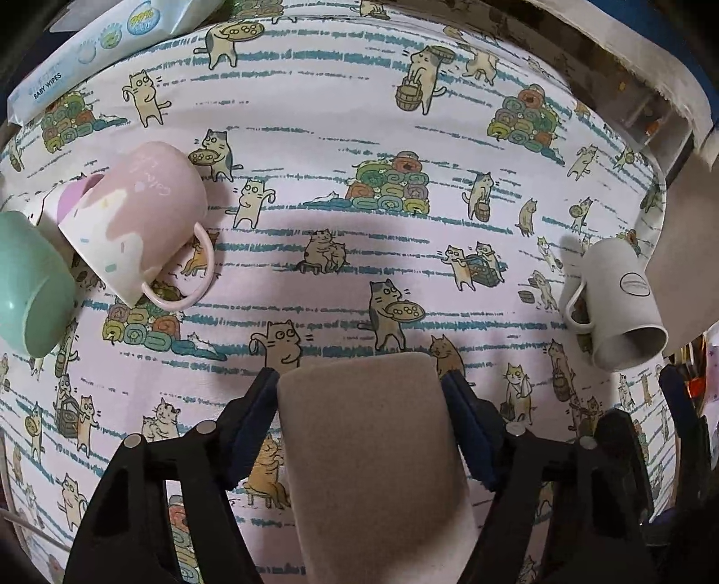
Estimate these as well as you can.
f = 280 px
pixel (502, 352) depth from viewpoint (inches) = 7
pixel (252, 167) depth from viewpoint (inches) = 8
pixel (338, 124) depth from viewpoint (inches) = 7
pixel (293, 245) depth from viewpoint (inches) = 8
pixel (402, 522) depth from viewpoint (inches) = 3
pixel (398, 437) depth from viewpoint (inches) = 3
